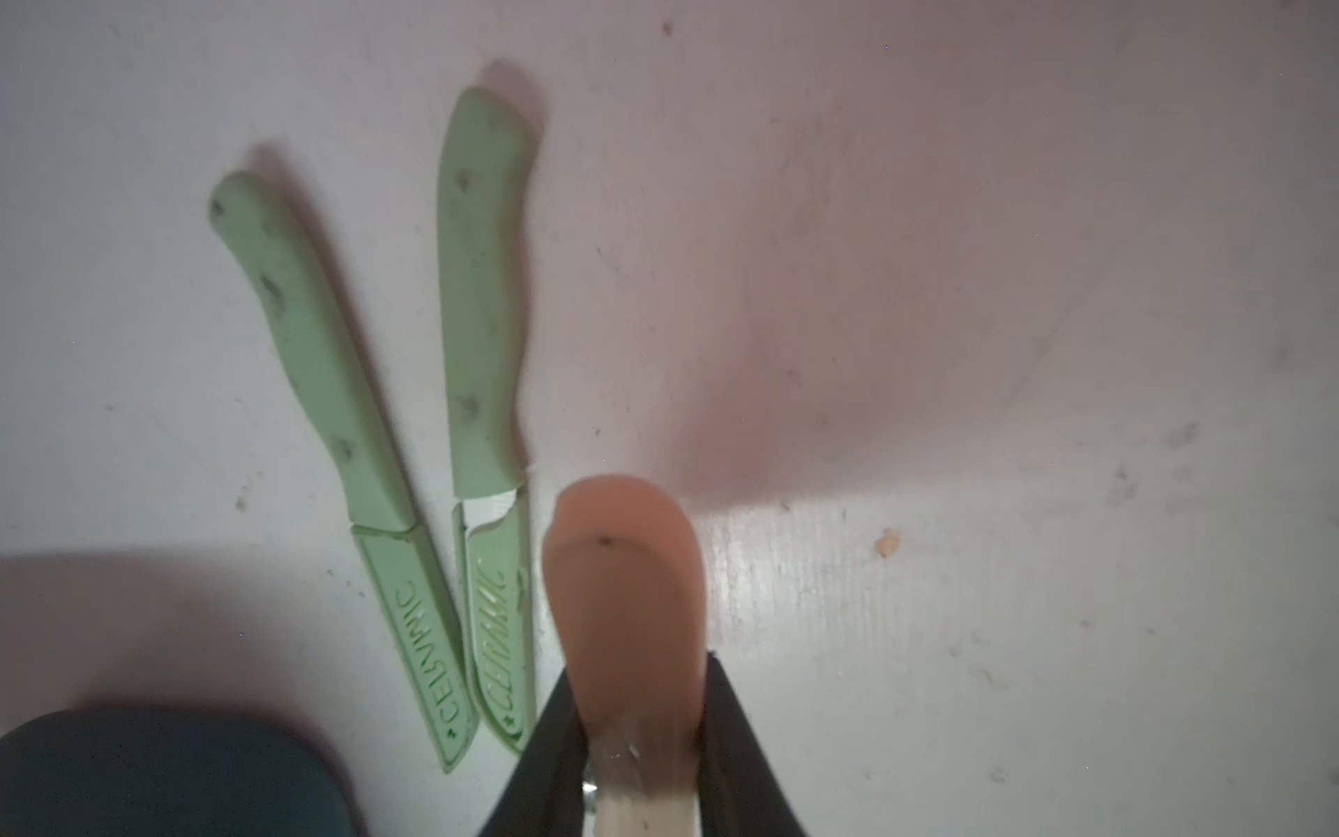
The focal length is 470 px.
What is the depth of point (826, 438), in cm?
11.5
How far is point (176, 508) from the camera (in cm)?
15.3
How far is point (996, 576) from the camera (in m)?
0.119
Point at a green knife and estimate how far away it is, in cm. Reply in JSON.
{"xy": [258, 228], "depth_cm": 11.1}
